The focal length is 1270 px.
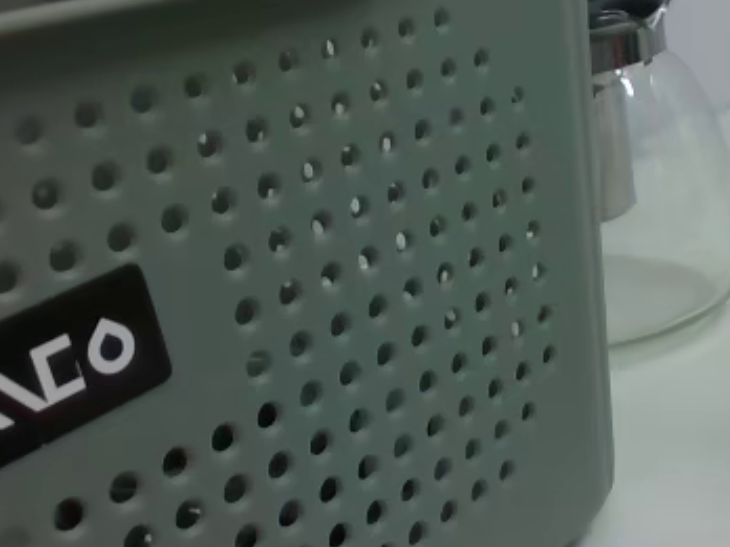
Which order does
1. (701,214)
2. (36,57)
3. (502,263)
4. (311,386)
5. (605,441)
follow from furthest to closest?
(701,214), (605,441), (502,263), (311,386), (36,57)

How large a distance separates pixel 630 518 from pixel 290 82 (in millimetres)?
169

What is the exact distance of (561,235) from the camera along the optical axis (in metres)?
0.294

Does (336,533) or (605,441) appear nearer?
(336,533)

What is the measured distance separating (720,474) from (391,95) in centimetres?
16.6

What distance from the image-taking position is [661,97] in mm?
436

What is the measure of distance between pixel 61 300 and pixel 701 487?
0.206 metres

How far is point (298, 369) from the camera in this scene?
0.240 m

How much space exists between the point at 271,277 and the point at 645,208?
0.797 ft

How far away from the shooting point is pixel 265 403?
0.236 m

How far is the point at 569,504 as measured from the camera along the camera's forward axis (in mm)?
310

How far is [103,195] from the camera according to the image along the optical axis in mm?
209

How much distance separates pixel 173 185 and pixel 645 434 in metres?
0.213

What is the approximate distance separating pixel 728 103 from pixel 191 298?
0.613m

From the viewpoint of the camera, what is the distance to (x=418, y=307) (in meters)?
0.261

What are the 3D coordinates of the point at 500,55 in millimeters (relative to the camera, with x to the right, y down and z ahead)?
(29, -47, 271)

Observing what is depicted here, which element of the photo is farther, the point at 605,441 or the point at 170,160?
the point at 605,441

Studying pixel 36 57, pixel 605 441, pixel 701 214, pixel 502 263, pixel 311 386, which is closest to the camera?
pixel 36 57

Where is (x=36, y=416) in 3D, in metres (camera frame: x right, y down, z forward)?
(-0.051, 0.022, 0.205)

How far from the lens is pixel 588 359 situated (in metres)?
0.308

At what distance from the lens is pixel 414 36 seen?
0.826ft

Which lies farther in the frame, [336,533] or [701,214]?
[701,214]

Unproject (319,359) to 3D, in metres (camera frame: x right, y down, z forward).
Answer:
(-0.009, 0.016, 0.244)
